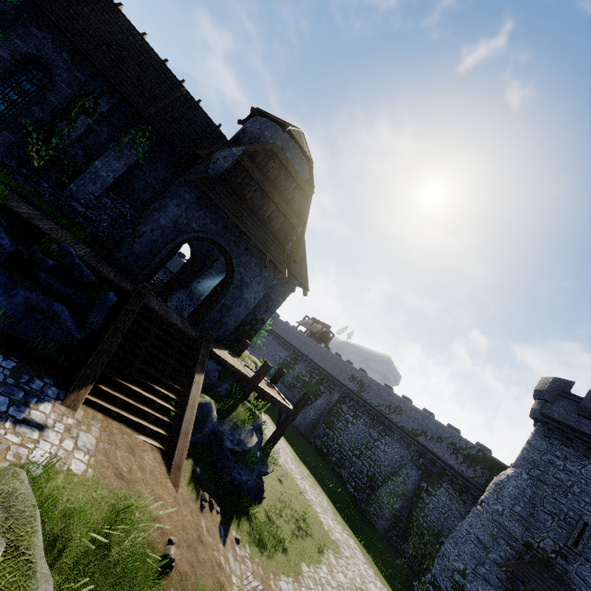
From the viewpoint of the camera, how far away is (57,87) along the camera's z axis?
12344 mm

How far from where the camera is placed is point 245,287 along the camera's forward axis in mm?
14773

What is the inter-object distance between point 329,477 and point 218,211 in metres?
24.5

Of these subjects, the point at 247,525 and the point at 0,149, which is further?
the point at 0,149

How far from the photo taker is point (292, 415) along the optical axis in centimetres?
1440

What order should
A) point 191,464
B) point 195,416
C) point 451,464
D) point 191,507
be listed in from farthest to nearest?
point 451,464 > point 195,416 > point 191,464 > point 191,507

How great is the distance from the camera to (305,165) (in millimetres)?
18719

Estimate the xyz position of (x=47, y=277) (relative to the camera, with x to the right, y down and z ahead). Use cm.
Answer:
(-642, -47, 766)

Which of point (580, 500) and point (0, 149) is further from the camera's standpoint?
point (580, 500)

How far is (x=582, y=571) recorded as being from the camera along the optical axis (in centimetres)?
1548

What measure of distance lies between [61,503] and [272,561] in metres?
9.01

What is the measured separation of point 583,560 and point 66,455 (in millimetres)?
24664

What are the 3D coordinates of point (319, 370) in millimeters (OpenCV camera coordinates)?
(3305, 10562, 41469)

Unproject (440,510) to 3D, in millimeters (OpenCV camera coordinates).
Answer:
(11424, 16972, 23359)

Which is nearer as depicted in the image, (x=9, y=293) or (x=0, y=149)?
(x=9, y=293)

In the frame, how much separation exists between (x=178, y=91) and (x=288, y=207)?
8.32 meters

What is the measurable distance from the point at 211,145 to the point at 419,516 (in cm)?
3090

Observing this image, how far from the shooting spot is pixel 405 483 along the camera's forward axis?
82.7 ft

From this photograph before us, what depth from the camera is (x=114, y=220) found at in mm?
14023

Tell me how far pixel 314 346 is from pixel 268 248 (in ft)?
108

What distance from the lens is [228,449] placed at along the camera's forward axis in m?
10.9

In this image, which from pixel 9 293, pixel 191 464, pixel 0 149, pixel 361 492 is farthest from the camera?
pixel 361 492

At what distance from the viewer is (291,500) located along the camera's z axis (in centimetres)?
1608
